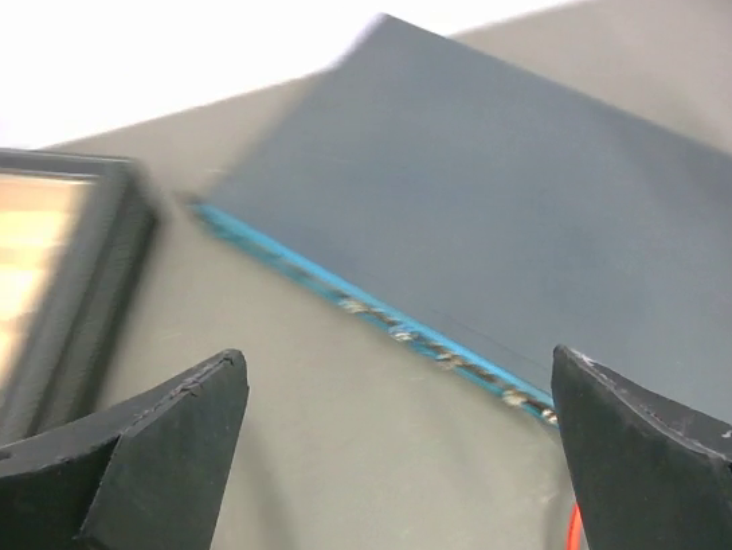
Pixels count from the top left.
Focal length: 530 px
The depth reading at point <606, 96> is 54.4cm.
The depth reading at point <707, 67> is 56.4cm.
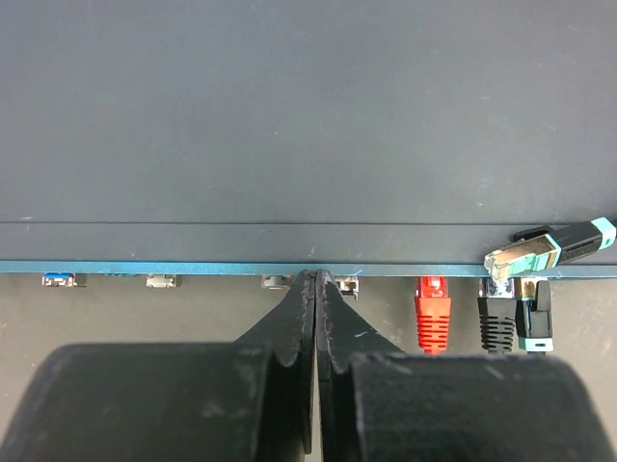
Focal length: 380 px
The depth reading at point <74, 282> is 16.1cm.
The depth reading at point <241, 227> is 15.2cm.
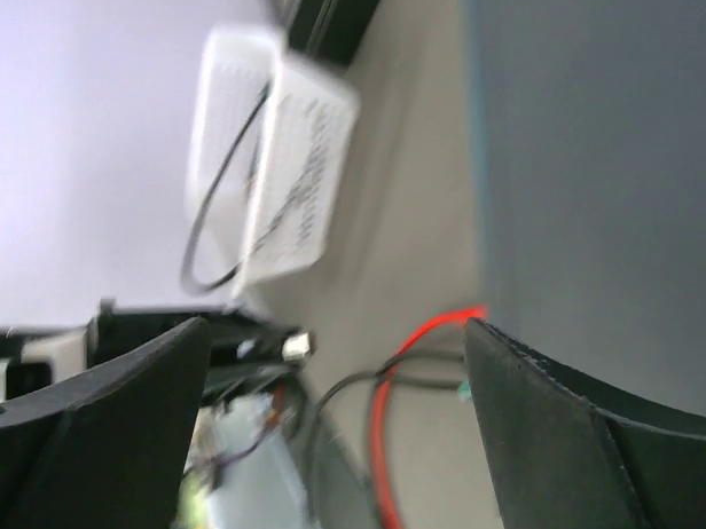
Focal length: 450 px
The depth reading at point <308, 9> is 42.3cm.
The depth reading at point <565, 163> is 20.9cm.
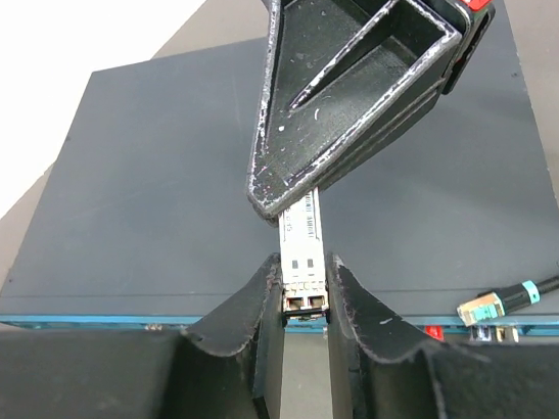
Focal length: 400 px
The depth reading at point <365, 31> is 13.0cm.
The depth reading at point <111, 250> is 34.6cm.
